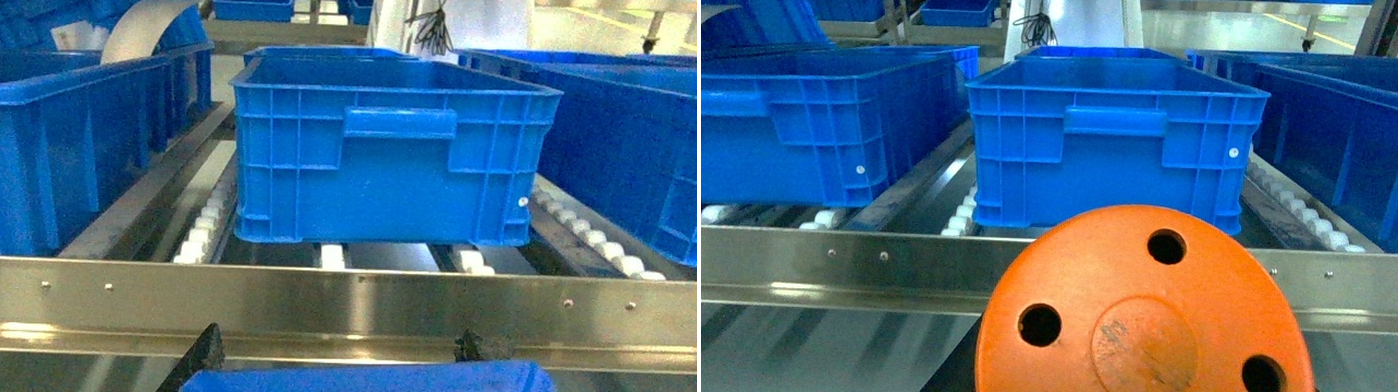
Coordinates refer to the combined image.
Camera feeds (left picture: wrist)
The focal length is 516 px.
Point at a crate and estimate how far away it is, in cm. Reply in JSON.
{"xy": [392, 160], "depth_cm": 49.8}
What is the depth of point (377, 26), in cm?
164.9
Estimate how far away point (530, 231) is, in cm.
62.3
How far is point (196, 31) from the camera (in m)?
1.142
